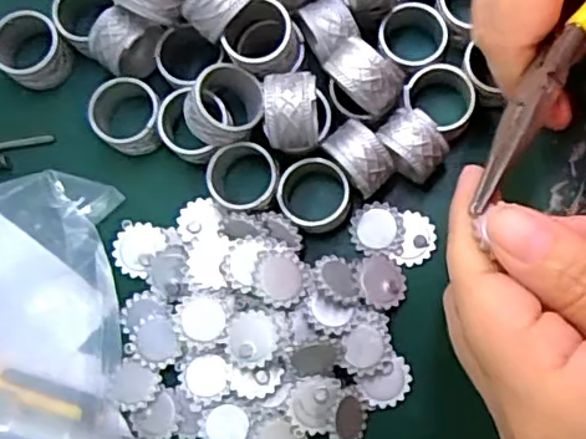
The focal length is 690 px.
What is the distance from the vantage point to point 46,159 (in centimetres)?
29.7

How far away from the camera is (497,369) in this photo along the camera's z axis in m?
0.16

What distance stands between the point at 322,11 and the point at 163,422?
16.8cm

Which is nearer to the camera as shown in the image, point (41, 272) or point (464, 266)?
point (464, 266)

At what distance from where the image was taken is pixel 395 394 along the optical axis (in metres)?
0.26

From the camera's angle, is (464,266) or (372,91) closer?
(464,266)

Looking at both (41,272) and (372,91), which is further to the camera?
(41,272)

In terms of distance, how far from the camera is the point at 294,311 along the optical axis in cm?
25.9

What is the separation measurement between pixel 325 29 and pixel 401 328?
0.391 feet

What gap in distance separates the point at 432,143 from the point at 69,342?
0.16 meters

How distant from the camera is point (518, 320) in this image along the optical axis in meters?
0.16

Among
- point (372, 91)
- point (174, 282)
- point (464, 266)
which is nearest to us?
point (464, 266)

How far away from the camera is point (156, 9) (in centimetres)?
26.6

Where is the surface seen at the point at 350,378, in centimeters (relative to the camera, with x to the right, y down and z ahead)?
(2.2, 6.0, 26.0)

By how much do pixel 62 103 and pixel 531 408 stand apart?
0.23 metres

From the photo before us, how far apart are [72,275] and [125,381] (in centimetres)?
4.7

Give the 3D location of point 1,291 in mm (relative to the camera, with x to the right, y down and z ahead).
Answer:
(-115, 29, 290)

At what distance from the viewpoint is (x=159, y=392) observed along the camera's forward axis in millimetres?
270

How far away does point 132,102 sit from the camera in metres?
0.30

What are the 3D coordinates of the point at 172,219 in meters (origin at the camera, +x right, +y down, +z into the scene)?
(-0.048, 0.000, 0.284)

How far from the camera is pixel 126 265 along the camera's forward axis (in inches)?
11.05

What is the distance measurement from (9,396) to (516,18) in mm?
223

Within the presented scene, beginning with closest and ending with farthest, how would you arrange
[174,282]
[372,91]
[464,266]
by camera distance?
[464,266] < [372,91] < [174,282]
